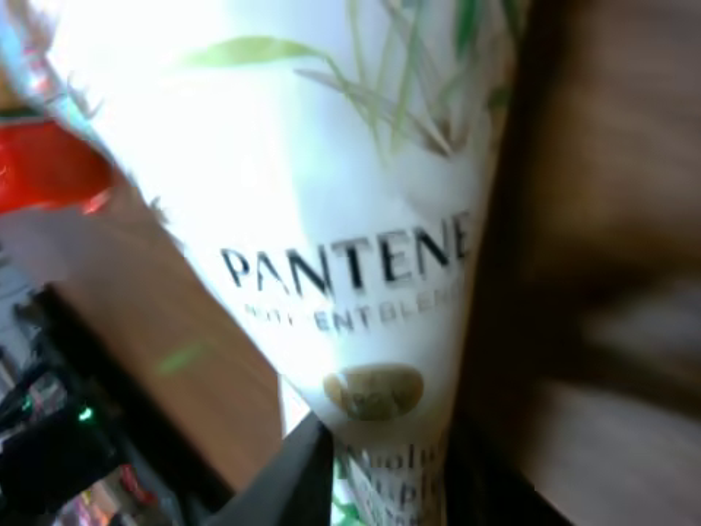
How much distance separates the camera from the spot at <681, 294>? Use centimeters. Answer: 6.9cm
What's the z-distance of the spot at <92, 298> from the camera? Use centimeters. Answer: 35.1cm
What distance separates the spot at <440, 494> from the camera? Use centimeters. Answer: 9.0cm
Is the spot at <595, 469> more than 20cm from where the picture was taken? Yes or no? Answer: No
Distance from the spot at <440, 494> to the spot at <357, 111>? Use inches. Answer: 2.8in
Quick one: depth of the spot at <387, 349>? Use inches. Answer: 2.9in
